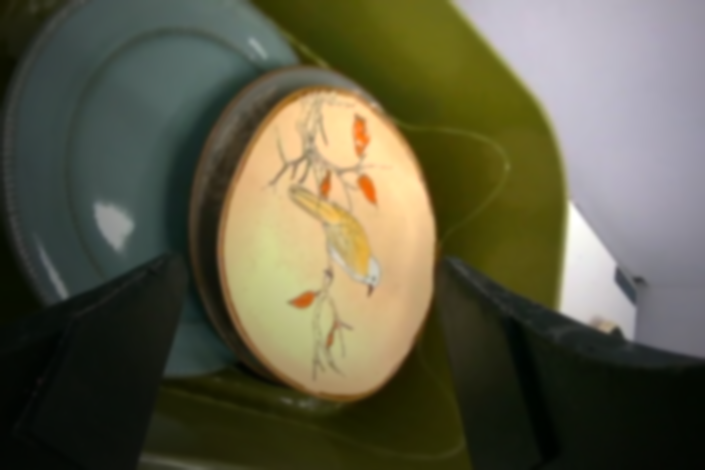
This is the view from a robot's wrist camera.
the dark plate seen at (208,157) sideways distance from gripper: left by 5.8 cm
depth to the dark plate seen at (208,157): 24.9 cm
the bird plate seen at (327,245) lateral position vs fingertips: right by 0.7 cm
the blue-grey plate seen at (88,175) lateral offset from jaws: left by 9.9 cm
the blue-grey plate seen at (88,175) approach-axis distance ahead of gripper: 5.8 cm
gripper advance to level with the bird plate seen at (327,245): 8.9 cm
